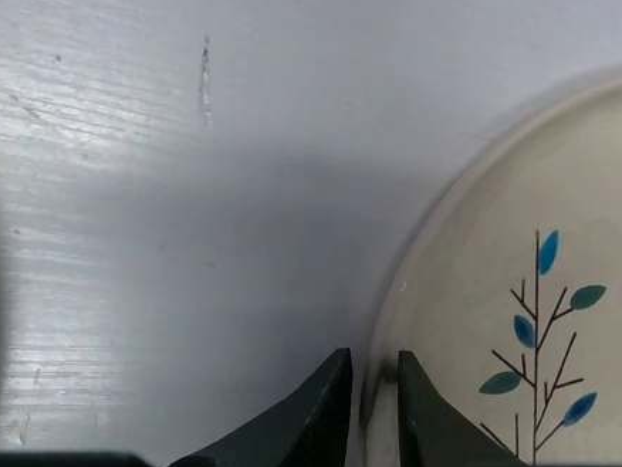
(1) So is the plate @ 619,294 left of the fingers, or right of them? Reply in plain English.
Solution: To grasp the plate @ 619,294, the jaws have to slide right.
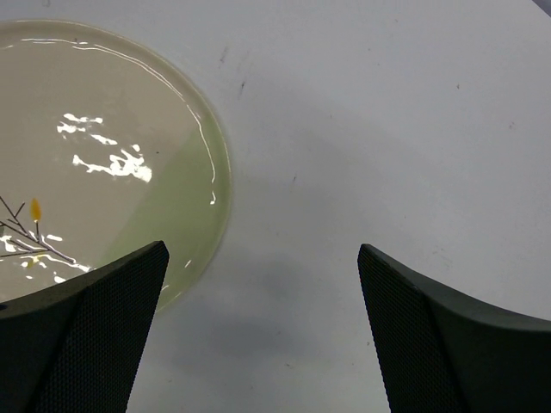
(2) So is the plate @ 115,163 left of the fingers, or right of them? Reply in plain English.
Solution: To grasp the plate @ 115,163, the jaws have to slide left.
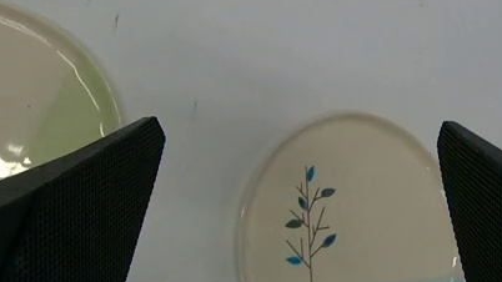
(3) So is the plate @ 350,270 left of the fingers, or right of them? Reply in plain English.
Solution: To grasp the plate @ 350,270, the jaws have to slide right.
